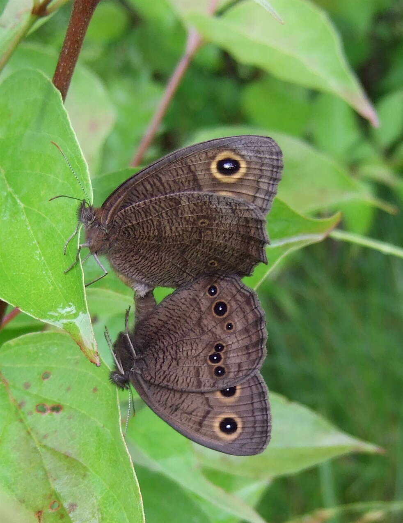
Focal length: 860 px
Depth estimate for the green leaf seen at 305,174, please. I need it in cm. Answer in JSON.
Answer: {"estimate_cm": 17.9}
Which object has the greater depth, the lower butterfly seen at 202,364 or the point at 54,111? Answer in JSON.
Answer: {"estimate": "lower butterfly seen at 202,364"}
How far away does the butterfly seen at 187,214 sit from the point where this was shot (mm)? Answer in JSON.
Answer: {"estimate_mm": 142}
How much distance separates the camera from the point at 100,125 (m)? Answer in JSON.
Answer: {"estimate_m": 0.168}
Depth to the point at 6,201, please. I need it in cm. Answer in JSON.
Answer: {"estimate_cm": 11.2}
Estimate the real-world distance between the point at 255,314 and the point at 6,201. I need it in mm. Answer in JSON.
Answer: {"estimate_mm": 44}
